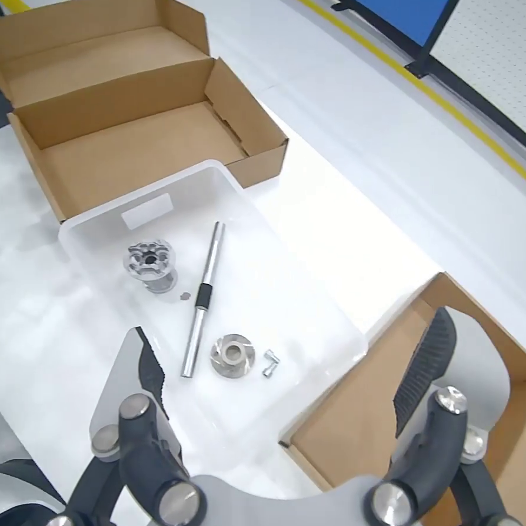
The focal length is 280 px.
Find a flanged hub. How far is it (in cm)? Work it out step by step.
Pixel: (231, 355)
Edges: (210, 356), (255, 356)
Span in pixels = 255 - 210 = 45 px
Actual span ≈ 5.4 cm
Depth = focal length × actual span / span in pixels = 280 × 5.4 / 45 = 33.6 cm
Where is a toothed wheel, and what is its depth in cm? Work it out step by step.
Pixel: (149, 261)
Edges: (128, 271), (174, 264)
Span in pixels = √((174 - 128)² + (271 - 264)²) = 47 px
Actual span ≈ 5.2 cm
Depth = focal length × actual span / span in pixels = 280 × 5.2 / 47 = 31.0 cm
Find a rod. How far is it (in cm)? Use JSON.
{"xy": [202, 300], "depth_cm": 35.3}
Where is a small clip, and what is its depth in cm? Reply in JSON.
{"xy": [268, 373], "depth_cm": 35.4}
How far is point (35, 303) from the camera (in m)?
0.33
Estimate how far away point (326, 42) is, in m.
1.37
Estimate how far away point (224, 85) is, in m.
0.44
